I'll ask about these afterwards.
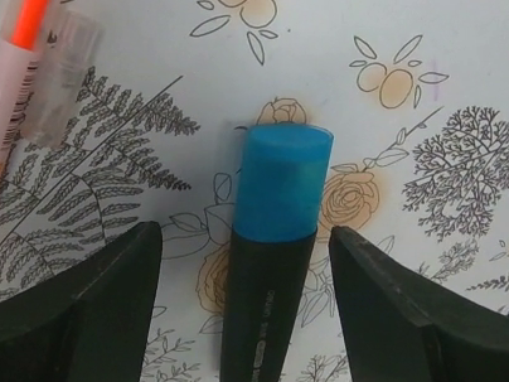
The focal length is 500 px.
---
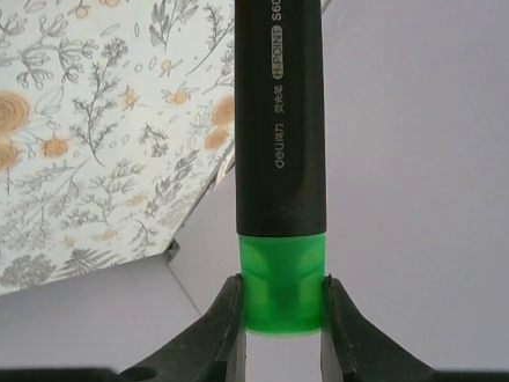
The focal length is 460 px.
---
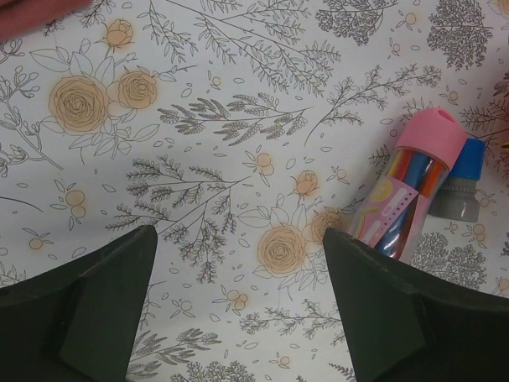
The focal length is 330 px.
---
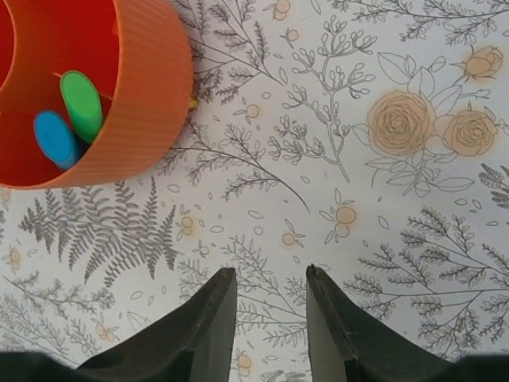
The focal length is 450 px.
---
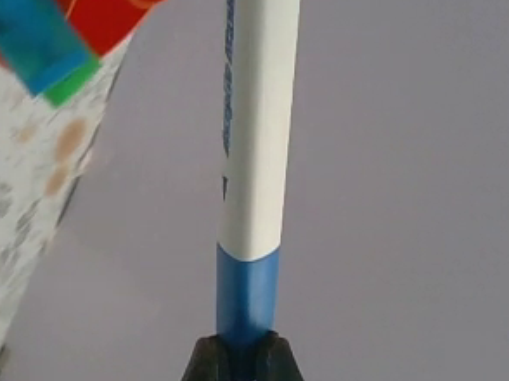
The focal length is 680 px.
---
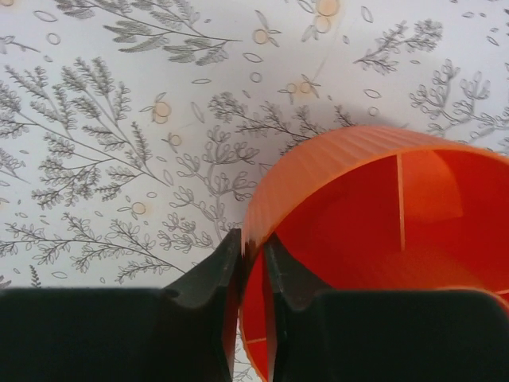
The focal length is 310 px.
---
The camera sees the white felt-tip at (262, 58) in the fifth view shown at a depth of 115 mm.
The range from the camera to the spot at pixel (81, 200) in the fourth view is 369 mm.
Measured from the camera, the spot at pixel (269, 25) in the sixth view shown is 181 mm away.
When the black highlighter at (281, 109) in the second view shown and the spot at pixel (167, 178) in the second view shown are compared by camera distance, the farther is the spot at pixel (167, 178) in the second view shown.
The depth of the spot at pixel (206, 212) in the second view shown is 608 mm.
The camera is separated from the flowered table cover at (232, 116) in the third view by 244 mm.
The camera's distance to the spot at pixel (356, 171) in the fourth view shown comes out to 285 mm.
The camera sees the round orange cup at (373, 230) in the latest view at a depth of 190 mm.
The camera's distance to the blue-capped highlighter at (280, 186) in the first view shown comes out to 141 mm.
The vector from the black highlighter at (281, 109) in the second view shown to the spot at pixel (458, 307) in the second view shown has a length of 336 mm.
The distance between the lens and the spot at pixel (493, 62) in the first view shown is 159 mm.
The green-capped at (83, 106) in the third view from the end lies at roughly 221 mm from the camera.
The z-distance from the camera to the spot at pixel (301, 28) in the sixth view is 182 mm.
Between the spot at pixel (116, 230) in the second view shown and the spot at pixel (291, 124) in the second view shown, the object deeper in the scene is the spot at pixel (116, 230) in the second view shown.
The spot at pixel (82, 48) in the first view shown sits 118 mm from the camera.
